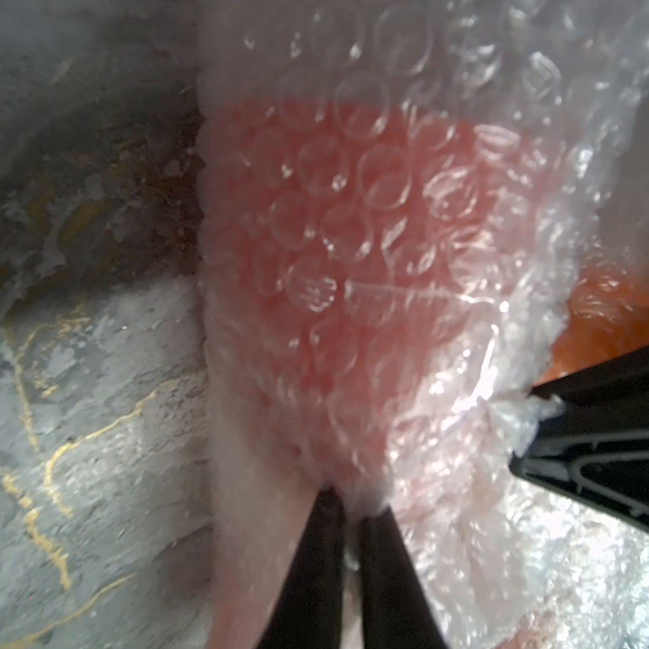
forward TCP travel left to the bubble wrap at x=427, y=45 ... 1.3 cm
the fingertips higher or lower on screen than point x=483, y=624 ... higher
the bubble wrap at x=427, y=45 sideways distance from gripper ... 1.1 cm to the right
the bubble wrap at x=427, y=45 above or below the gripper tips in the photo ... above
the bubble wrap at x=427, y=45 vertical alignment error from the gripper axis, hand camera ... 8.7 cm up
